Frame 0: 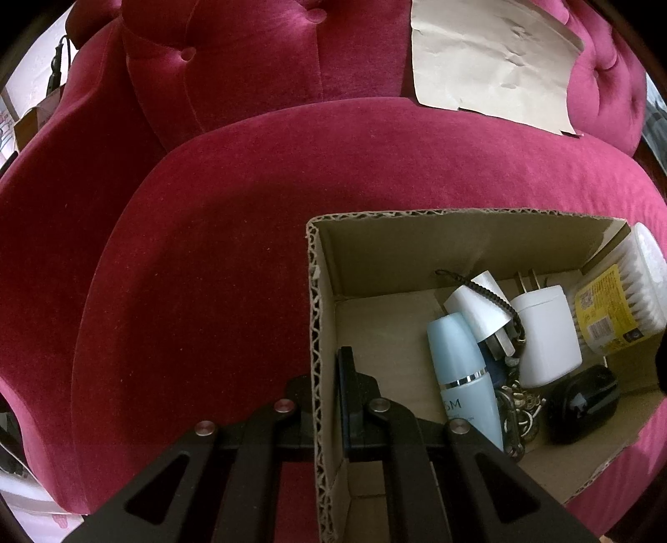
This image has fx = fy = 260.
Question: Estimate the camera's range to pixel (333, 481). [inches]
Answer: 2.6 in

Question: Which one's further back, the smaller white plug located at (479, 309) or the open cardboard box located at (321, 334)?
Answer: the smaller white plug

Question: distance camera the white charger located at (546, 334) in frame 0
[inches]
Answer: 3.8 in

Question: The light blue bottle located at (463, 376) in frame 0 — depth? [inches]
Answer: 3.9 in

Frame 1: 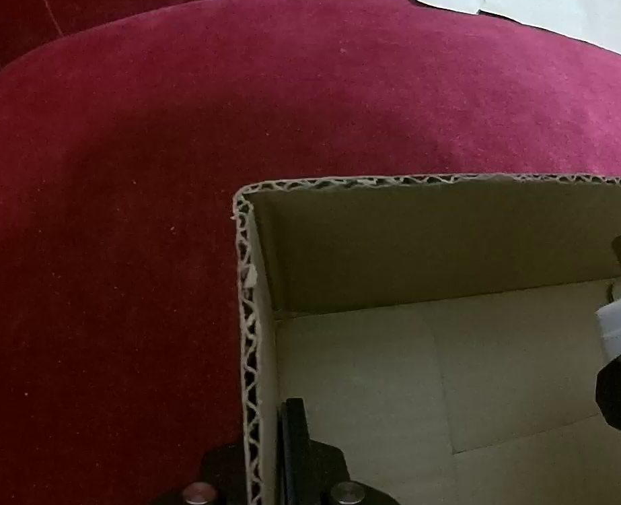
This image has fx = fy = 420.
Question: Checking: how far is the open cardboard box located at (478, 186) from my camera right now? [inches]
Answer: 3.7 in

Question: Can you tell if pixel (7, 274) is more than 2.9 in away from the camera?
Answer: yep

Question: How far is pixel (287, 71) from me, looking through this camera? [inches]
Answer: 8.7 in

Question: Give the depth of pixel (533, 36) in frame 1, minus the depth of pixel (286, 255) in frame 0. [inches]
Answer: 3.8 in

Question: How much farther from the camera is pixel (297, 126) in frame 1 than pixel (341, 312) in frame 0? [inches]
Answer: 2.1 in

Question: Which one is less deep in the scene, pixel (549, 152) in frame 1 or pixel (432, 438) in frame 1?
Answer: pixel (432, 438) in frame 1

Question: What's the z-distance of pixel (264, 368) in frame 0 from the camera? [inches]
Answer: 5.3 in

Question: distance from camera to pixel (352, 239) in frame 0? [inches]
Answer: 3.9 in

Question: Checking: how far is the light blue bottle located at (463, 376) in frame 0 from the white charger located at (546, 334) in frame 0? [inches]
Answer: 2.2 in

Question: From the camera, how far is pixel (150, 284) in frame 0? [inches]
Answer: 6.9 in

